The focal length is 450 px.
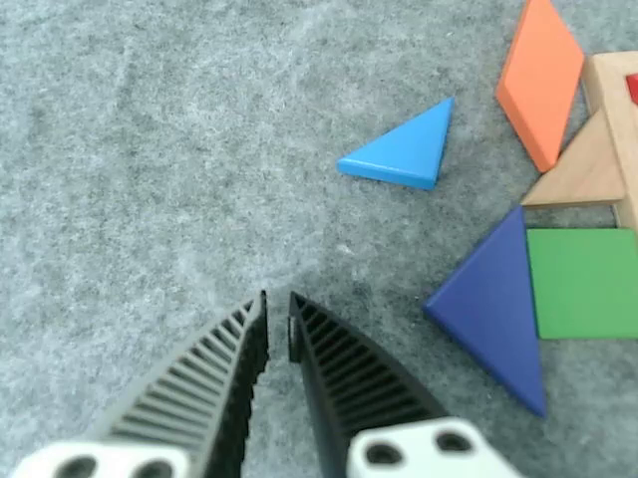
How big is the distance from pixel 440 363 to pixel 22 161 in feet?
0.542

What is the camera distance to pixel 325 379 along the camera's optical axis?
0.311 feet

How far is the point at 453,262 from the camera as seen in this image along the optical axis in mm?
156

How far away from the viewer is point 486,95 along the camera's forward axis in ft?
0.553

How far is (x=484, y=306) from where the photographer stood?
0.466 feet

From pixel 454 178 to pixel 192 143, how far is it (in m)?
0.096

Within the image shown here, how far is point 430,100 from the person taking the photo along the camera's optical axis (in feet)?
0.553

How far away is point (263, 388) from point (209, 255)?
0.049 m

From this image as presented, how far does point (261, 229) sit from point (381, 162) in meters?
0.048

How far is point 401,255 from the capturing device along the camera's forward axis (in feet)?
0.520

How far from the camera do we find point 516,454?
145 mm

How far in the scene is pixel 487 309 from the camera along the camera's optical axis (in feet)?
0.465

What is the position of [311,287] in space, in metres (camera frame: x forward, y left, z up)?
(0.157, -0.001, -0.019)

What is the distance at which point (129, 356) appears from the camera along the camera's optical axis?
6.07 inches

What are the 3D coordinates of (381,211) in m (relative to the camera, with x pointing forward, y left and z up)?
(0.162, -0.026, 0.008)

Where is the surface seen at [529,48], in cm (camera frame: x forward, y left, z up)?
(16.2, -7.9, 6.6)

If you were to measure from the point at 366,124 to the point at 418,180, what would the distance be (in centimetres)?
3.1

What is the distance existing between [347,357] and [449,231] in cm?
7.5
